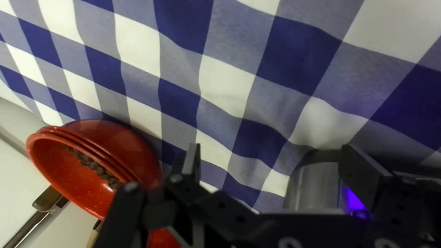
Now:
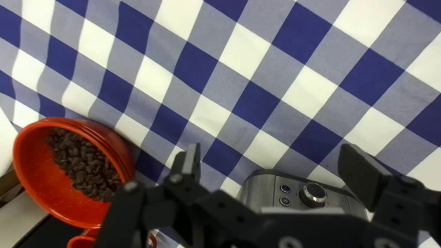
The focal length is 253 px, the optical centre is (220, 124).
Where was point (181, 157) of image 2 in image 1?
on the gripper
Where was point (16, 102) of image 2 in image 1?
[35, 101]
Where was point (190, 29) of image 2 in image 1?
out of view
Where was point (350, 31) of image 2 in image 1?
out of view
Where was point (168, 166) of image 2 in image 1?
hidden
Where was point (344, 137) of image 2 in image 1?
out of view
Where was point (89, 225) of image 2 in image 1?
hidden
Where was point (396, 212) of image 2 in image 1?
on the gripper
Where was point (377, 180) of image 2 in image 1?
on the gripper
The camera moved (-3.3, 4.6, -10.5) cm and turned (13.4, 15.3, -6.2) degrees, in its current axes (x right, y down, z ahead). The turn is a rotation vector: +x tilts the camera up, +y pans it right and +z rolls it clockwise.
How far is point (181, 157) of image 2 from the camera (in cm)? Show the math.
Match in image 1: it moves with the camera, so can't triangulate
Depth by eye ≈ 14.1 cm
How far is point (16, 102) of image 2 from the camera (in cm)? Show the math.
Match in image 1: (35, 101)
Lens distortion: small
With the camera's turn undone = (35, 101) rotated by (-13.4, -15.3, 6.2) degrees = (-95, 133)
Parallax in x = -95 − 16 = -111 px
Pixels from centre = -95 − 220 = -315 px
Depth = (focal length × move right − pixels from centre × move ahead) ÷ parallax = (253 × (-3.3) − (-315) × (-10.5)) ÷ (-111) = (-834.9 − 3307.5) ÷ (-111) = -4142.4 ÷ (-111) = 37.3 cm
